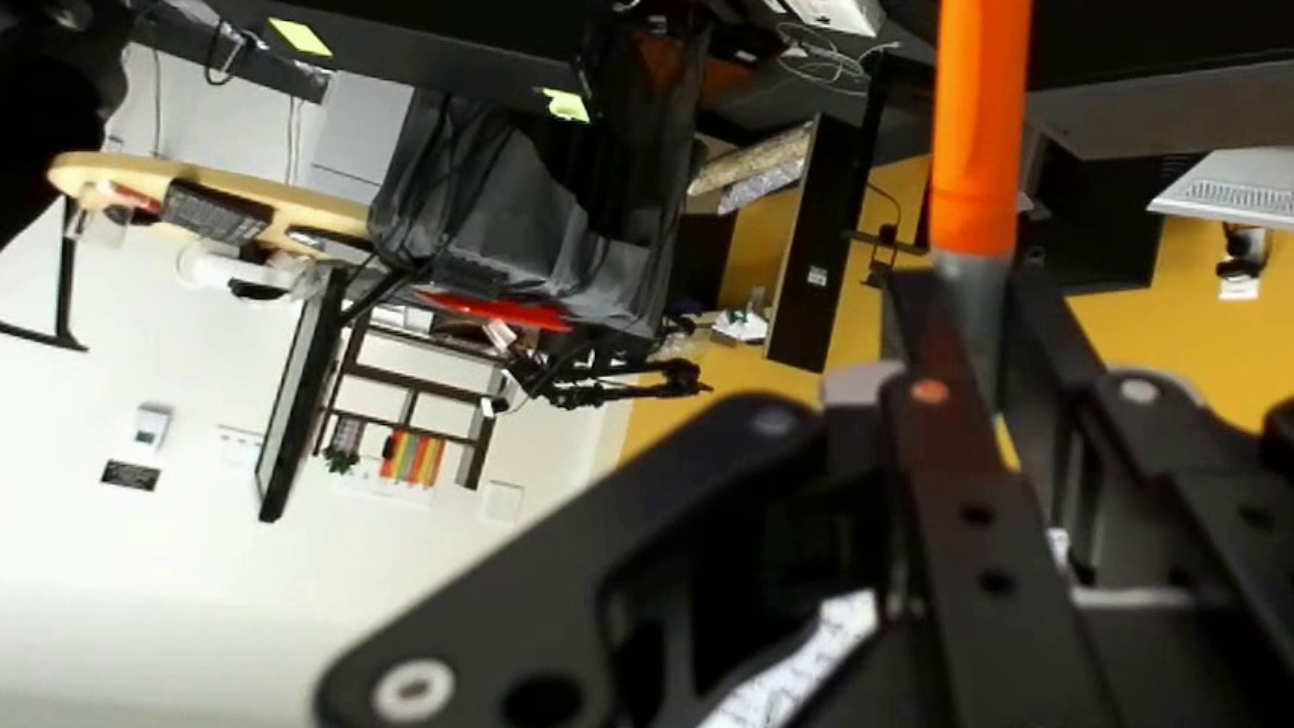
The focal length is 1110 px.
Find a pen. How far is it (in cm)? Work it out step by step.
Pixel: (982, 38)
Edge pixels: (935, 92), (1023, 97)
Span in pixels = sqrt((1023 - 935)^2 + (97 - 92)^2) = 88 px
Actual span ≈ 1.2 cm
Depth = focal length * actual span / span in pixels = 1110 * 1.2 / 88 = 15.1 cm
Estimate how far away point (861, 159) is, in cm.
276.9
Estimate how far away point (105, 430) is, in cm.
322.9
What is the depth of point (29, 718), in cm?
308.6
